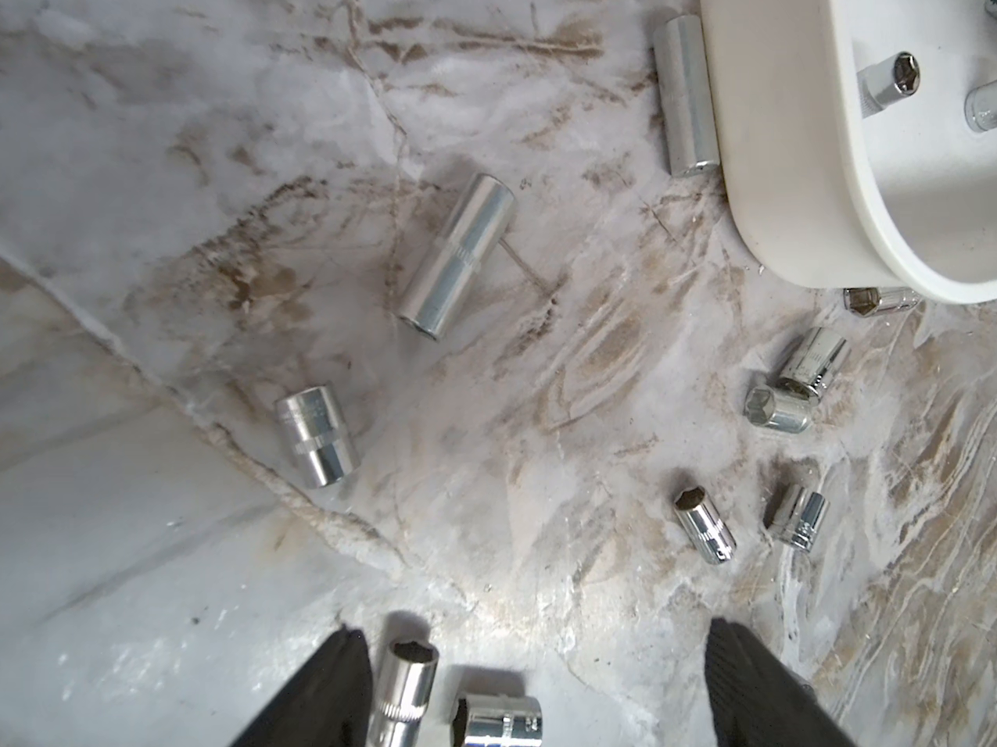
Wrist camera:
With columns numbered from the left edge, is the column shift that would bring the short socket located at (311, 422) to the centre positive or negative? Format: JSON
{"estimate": "positive"}

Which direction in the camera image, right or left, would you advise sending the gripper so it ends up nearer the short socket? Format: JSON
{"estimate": "left"}

